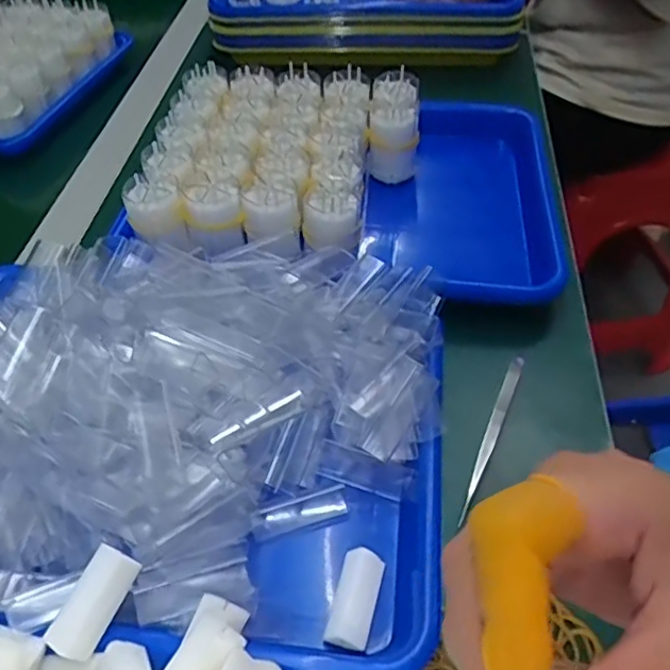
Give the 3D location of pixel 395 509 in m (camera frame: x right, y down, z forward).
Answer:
(0.034, 0.098, 0.364)

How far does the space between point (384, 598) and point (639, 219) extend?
1.056 m

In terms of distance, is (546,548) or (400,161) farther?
(400,161)

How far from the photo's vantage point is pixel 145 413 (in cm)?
34.4

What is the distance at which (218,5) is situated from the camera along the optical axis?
74.3 centimetres

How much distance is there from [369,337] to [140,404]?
14.0 centimetres

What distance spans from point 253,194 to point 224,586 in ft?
0.867

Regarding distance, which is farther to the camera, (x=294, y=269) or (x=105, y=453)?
(x=294, y=269)

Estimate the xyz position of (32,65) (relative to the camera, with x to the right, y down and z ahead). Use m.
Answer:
(-0.301, -0.268, 0.648)

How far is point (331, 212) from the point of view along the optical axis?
45.3 centimetres

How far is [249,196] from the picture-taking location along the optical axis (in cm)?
46.1

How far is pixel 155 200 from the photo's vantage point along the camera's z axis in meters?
0.461

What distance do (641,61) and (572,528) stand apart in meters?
1.080

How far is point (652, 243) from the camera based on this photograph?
1639mm

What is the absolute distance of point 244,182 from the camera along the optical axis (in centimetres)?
46.9

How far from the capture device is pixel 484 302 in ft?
1.518

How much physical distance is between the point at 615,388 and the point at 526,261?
111.7cm

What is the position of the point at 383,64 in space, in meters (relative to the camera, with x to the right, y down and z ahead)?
(0.060, -0.335, 0.807)

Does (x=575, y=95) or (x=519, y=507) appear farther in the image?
(x=575, y=95)

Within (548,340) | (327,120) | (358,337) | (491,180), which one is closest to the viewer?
(358,337)

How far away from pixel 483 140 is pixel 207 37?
36.4 cm

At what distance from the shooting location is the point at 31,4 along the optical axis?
0.741m

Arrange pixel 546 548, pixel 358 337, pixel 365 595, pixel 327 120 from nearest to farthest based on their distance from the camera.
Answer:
1. pixel 546 548
2. pixel 365 595
3. pixel 358 337
4. pixel 327 120
